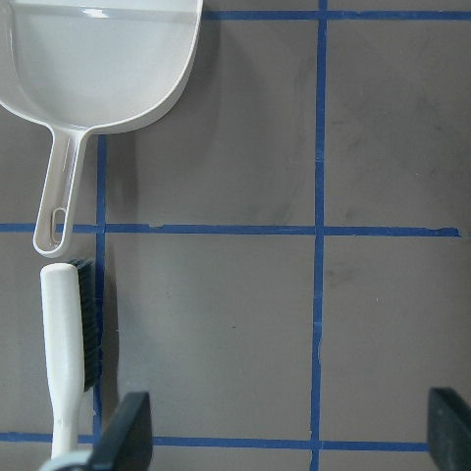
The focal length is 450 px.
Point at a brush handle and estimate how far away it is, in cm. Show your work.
Position in the image: (58, 277)
Endpoints: (58, 263), (71, 450)
Size in pixels = sqrt((71 - 58)^2 + (450 - 263)^2) = 187 px
Physical size: about 18.6 cm
Distance = focal length * physical size / size in pixels = 450 * 18.6 / 187 = 44.8 cm
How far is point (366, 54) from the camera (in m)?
0.498
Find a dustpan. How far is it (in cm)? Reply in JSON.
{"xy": [81, 68], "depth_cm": 50.6}
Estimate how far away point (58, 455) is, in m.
0.443
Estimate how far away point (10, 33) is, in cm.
50.7
